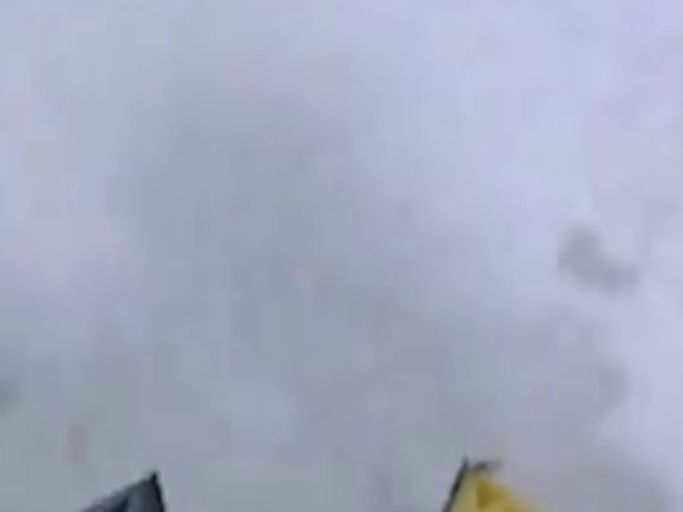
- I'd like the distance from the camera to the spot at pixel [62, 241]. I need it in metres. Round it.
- Looks like 0.16 metres.
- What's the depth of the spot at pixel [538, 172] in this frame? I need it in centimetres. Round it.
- Depth: 18 centimetres.
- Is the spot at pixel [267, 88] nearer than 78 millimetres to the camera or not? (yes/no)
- No
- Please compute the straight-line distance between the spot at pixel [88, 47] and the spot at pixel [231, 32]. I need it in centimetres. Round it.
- About 2 centimetres apart.
